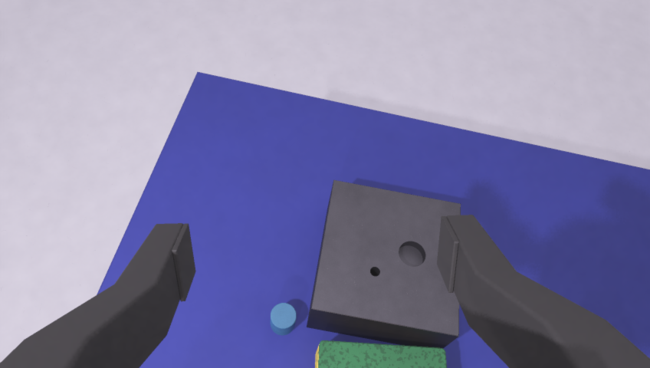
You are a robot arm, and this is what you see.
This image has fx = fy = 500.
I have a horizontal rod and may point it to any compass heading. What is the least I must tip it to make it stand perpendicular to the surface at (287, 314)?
90 degrees

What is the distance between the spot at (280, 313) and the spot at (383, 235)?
11.5 centimetres

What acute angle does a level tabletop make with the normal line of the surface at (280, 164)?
90 degrees

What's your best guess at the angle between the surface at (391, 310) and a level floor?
0 degrees

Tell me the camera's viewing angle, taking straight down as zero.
32 degrees

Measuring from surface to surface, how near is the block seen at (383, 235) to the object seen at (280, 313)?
1.1 centimetres

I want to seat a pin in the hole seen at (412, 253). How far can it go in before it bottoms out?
1.0 centimetres

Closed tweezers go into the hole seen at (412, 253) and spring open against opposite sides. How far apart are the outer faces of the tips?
2.5 centimetres

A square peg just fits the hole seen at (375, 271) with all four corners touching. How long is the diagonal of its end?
0.9 centimetres

